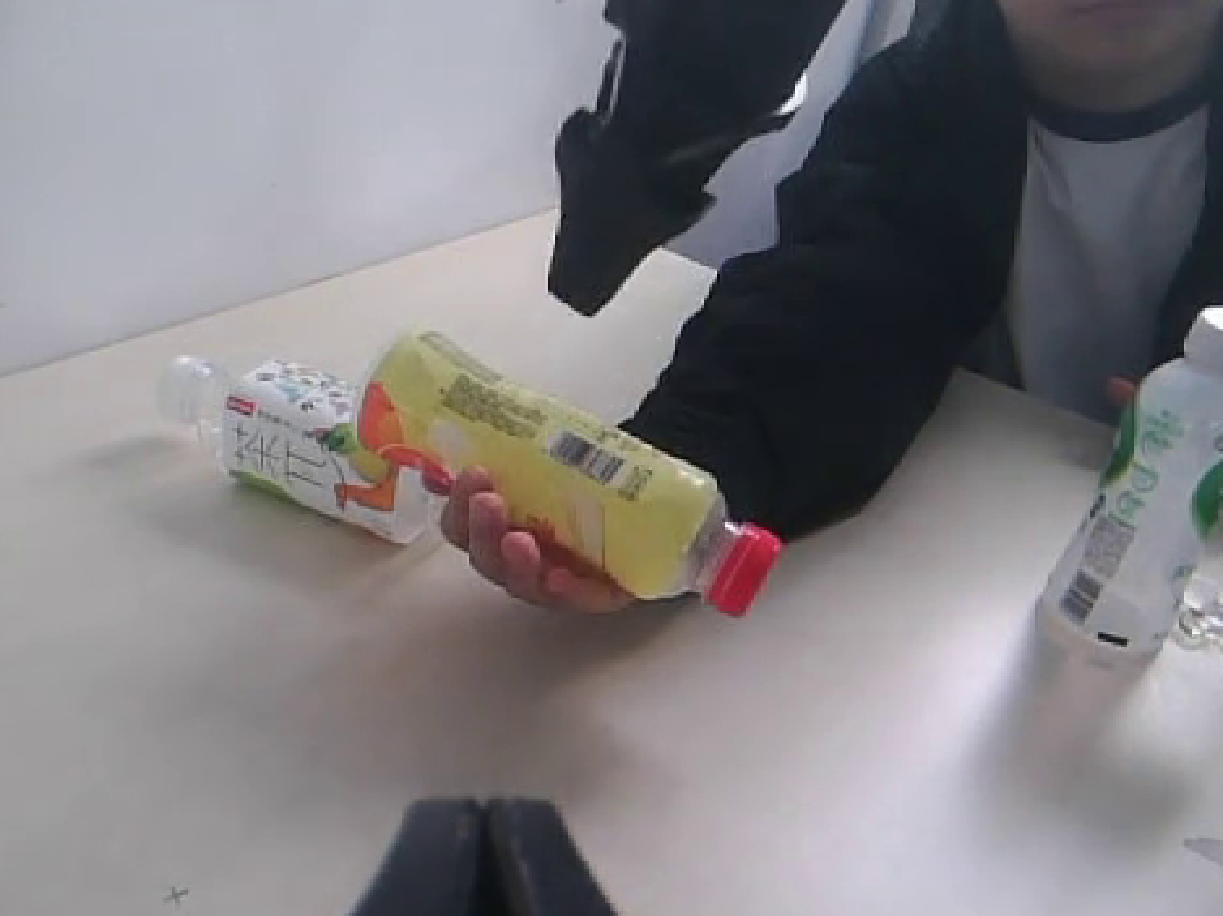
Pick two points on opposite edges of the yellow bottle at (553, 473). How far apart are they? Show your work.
Actual size ≈ 18.4 cm
Endpoints: (368, 377), (762, 582)
Apparent size = √((762 − 368)² + (582 − 377)²) = 444 px
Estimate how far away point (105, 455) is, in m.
0.714
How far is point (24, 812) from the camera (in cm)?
49.7
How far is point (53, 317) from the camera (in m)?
0.788
